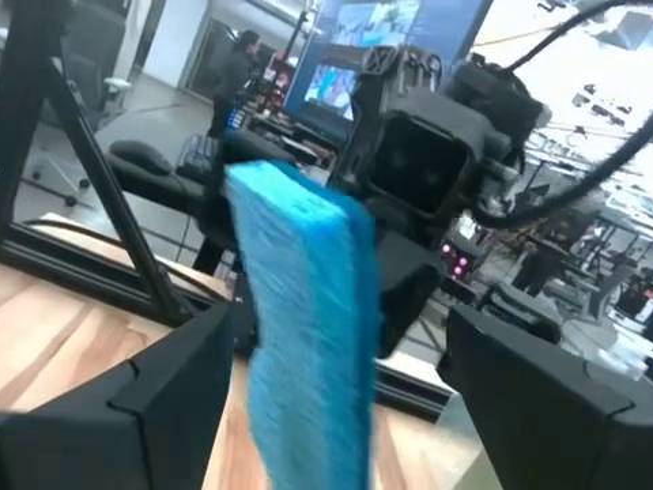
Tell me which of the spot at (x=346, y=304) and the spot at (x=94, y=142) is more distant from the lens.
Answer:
The spot at (x=94, y=142).
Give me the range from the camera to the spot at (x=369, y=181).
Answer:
Approx. 25.8 centimeters.
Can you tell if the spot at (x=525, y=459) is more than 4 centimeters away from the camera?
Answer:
Yep.
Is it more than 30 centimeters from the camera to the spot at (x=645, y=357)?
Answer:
Yep.
